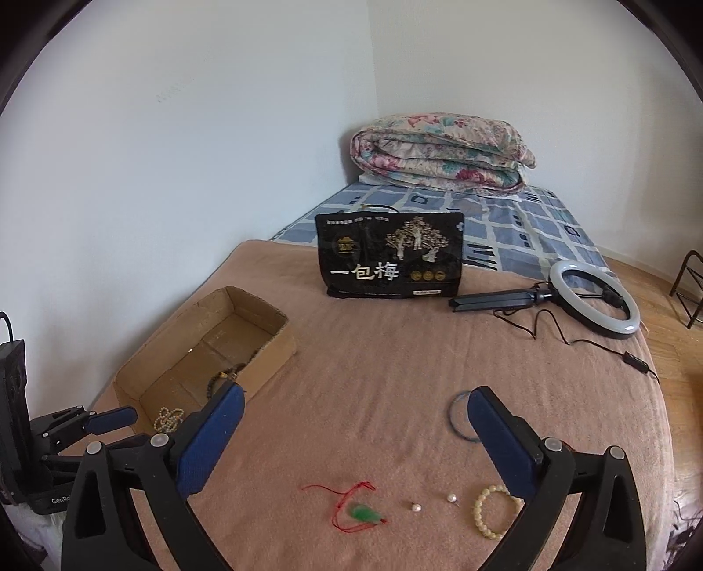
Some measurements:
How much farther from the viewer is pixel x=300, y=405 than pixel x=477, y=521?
Approximately 135 mm.

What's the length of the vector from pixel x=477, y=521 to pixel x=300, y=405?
Approximately 249 mm.

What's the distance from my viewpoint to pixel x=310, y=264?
Approximately 565 mm.

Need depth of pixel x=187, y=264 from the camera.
Approximately 509 mm.

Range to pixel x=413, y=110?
Approximately 1156 mm.

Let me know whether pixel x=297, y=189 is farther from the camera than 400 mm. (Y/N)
Y.

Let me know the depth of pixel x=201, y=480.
Approximately 64 mm.

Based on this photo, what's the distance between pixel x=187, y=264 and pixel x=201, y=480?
Approximately 564 mm.

